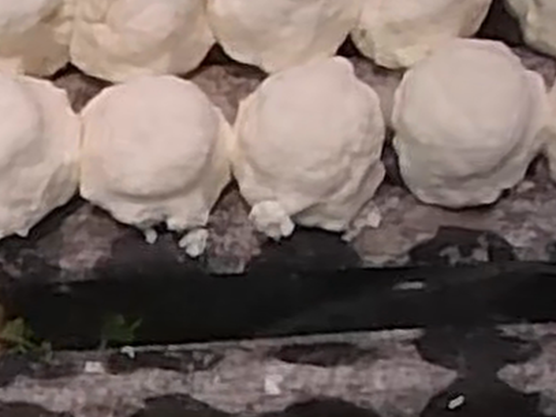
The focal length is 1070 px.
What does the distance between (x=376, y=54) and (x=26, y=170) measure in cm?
17.3

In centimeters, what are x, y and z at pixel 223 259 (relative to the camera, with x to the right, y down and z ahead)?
(-2.6, 2.4, 50.7)

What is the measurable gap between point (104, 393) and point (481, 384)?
6.72 inches

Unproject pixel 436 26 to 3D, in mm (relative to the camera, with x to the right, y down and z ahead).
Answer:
(73, -84, 495)

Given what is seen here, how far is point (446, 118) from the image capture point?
462 mm

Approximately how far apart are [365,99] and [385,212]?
0.056m

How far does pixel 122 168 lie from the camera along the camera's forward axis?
18.47 inches

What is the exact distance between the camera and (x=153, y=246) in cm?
50.8

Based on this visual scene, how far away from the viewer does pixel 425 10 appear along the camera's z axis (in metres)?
0.490

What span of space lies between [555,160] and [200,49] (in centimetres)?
17.4

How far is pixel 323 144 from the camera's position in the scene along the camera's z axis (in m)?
0.464

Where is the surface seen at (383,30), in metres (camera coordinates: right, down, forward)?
(0.049, -0.083, 0.500)

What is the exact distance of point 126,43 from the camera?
1.595 ft

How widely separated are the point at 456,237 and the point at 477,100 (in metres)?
0.073

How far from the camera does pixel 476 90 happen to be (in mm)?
459

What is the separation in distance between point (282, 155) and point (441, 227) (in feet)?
0.295

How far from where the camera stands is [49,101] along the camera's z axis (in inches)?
19.53

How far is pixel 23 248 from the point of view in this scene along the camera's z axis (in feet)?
1.657
